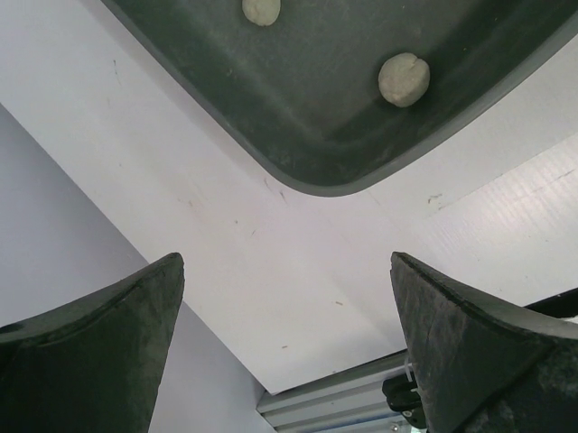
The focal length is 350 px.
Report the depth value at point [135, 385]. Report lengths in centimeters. 10.2 cm
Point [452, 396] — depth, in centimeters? 9.4 cm
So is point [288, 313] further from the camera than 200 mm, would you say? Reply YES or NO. YES
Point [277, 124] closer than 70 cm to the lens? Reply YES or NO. YES
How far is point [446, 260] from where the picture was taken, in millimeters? 304 mm
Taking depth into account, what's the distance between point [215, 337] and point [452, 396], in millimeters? 460 mm
